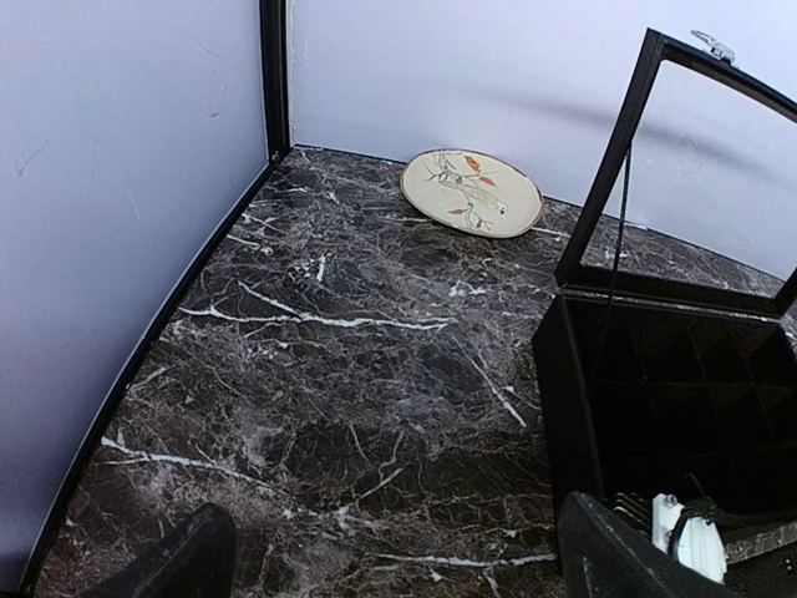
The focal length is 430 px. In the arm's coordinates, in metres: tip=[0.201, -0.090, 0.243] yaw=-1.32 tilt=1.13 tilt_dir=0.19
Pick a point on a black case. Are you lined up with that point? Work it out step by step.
Black case: pixel (690, 391)
Where the gripper would land if lowered straight down: (356, 580)
Offset right in the image ≈ 0.320 m
Offset up in the image ≈ 0.135 m
Image right, in the arm's axes = (cos(yaw), sin(yaw)) = (cos(-1.32), sin(-1.32)) = (0.248, -0.969)
Image up, in the arm's axes = (-sin(yaw), cos(yaw)) = (0.969, 0.248)
Move = offset right · image right + offset up · image up = 0.320 · (0.248, -0.969) + 0.135 · (0.969, 0.248) = (0.210, -0.277) m
Goal = tip + move = (0.201, -0.090) + (0.210, -0.277) = (0.411, -0.367) m
Length of the move = √(0.210² + (-0.277)²) = 0.348 m
Lined up (within 0.02 m)? 0.348 ≥ 0.02, so no
